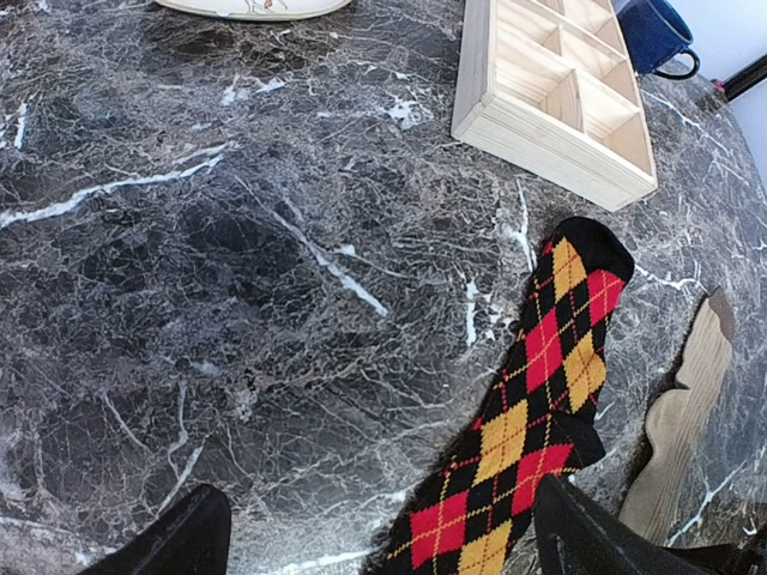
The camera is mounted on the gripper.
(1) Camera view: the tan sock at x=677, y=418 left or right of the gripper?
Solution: Right.
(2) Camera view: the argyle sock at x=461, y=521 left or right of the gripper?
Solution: Right.
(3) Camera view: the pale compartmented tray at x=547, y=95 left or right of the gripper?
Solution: Right.
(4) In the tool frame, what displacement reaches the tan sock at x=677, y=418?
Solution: 263 millimetres right, 130 millimetres down and 148 millimetres forward.
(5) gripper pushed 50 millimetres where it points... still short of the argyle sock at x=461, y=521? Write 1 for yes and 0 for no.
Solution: 1
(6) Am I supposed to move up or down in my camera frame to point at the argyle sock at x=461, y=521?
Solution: Down.
